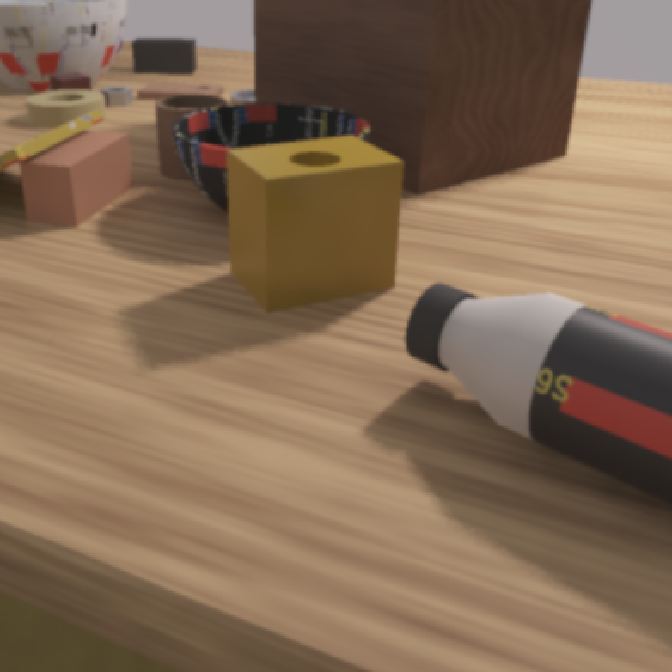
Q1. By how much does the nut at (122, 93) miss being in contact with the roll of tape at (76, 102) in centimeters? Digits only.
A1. 2.3

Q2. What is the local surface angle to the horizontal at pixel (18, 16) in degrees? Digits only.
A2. 85

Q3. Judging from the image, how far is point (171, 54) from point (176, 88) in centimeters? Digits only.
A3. 12.1

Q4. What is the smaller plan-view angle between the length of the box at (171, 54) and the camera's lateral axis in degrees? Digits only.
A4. 1

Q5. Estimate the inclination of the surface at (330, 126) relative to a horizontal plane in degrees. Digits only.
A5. 79

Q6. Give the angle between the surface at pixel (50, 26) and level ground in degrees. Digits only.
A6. 80

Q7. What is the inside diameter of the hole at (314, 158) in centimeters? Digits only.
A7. 2.4

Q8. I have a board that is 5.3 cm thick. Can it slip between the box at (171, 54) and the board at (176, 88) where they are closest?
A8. Yes

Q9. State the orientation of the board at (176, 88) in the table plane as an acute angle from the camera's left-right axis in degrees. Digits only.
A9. 6

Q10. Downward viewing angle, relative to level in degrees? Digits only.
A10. 30

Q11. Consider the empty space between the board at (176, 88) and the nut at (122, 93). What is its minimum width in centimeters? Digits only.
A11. 1.2

